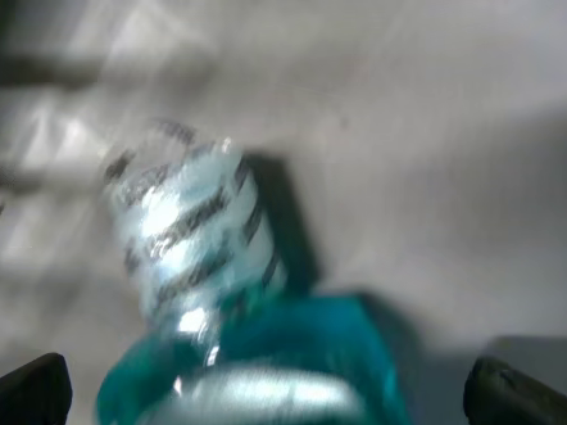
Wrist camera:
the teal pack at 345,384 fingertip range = 0.02 m
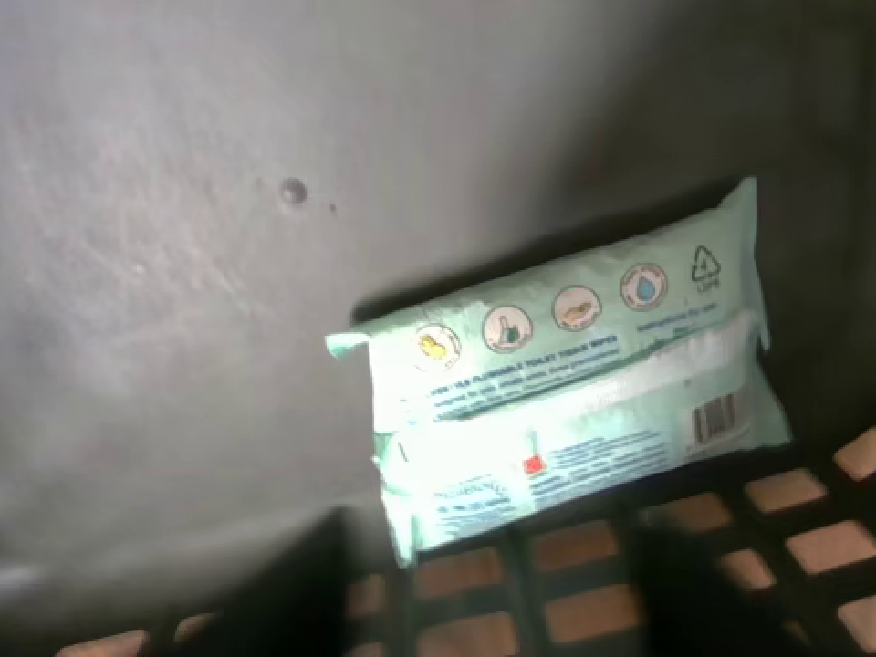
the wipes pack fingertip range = 0.07 m
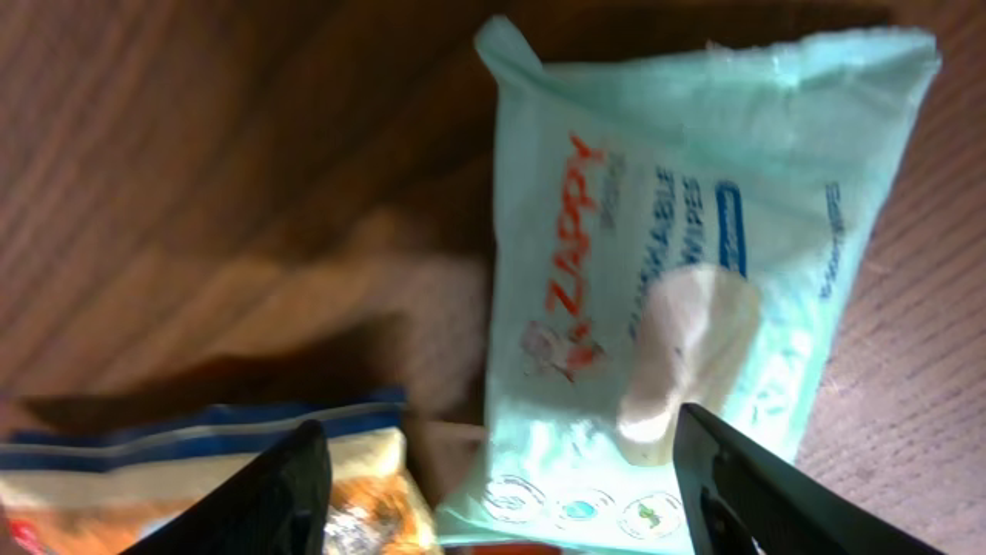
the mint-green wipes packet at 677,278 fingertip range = 0.05 m
